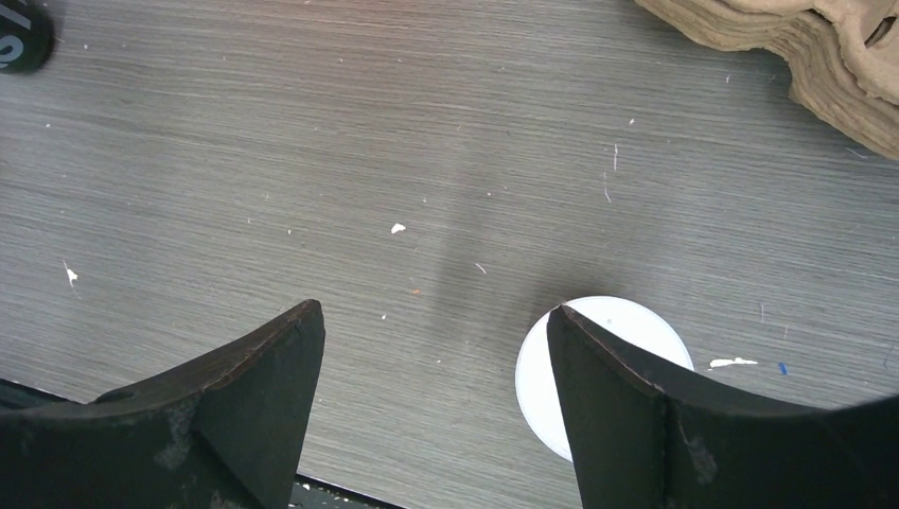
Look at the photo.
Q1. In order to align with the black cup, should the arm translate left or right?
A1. For the black cup, it's left.

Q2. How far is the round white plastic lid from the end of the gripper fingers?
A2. 14.4 cm, roughly.

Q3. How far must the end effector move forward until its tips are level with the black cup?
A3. Approx. 29.7 cm.

